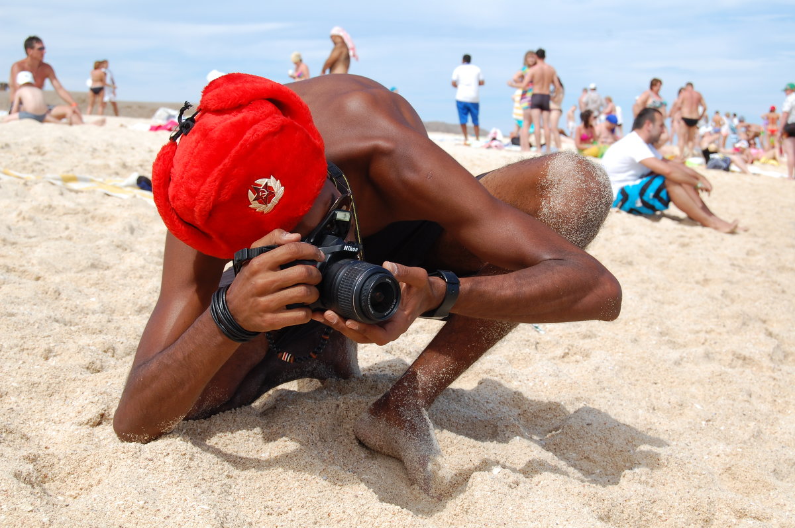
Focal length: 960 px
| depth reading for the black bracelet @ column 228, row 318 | 1096 mm |
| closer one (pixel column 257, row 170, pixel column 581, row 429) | pixel column 257, row 170 |
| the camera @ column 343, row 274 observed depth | 1032 mm |
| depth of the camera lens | 1004 mm |
